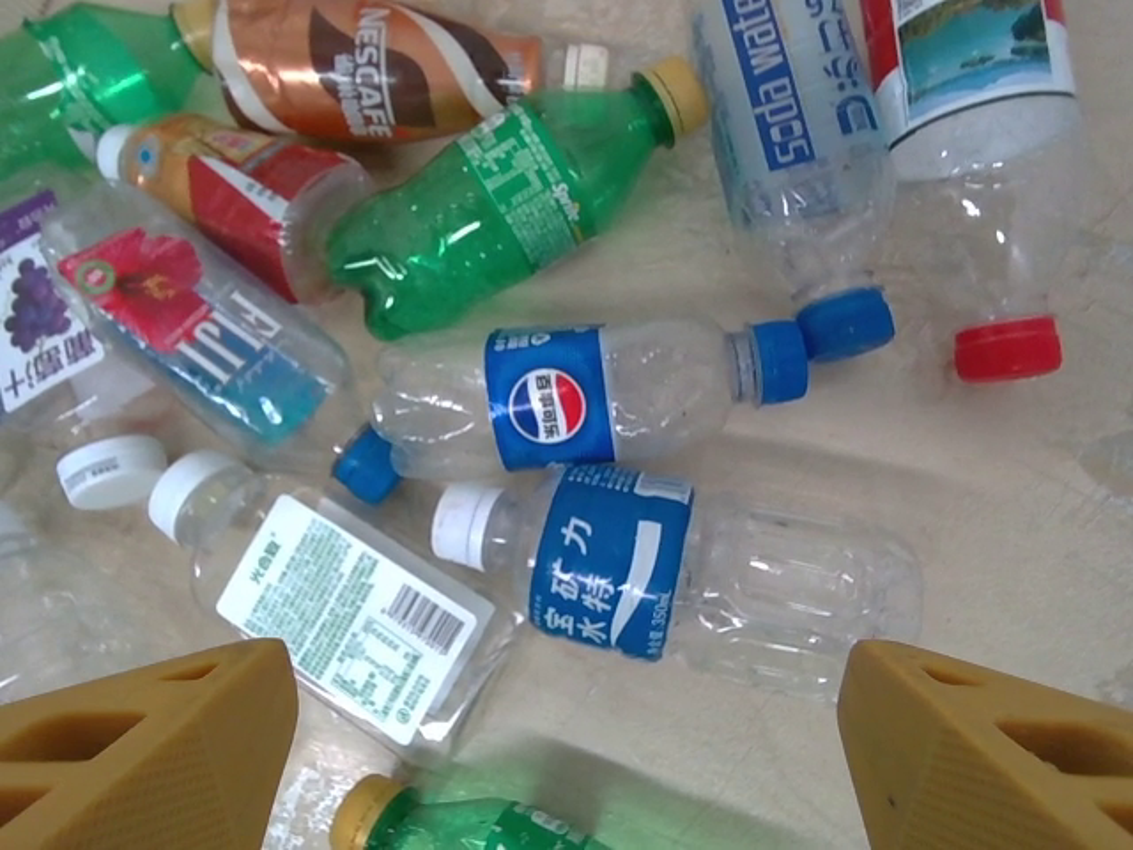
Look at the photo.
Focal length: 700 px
<question>is the blue label located at <611, 548> thinner than 10 cm across
A) Yes
B) No</question>
<answer>A</answer>
<question>Depth of the blue label located at <611, 548> from the viewer?
A) 100.5 cm
B) 47.1 cm
C) 22.1 cm</question>
<answer>C</answer>
